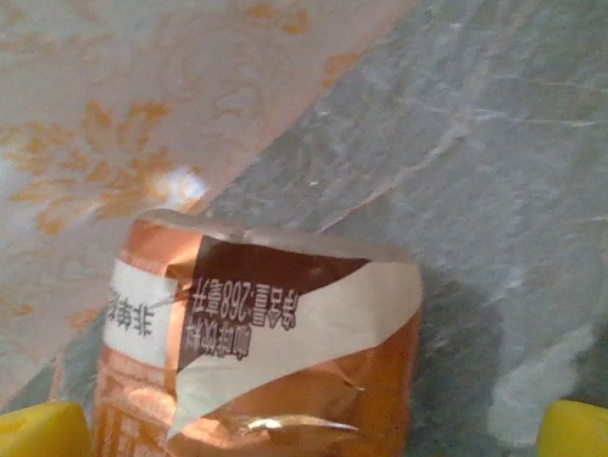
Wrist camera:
which farther pixel column 522, row 177 or pixel column 199, row 323 ... pixel column 522, row 177
range pixel column 279, row 72 to pixel column 201, row 183 (cm) ... 4.6
shallower of pixel column 537, row 66 and pixel column 279, row 72 ... pixel column 537, row 66
more remote of pixel column 201, row 183 and pixel column 462, row 302 ... pixel column 201, row 183
range to pixel column 439, row 63 (cm) ... 12.8
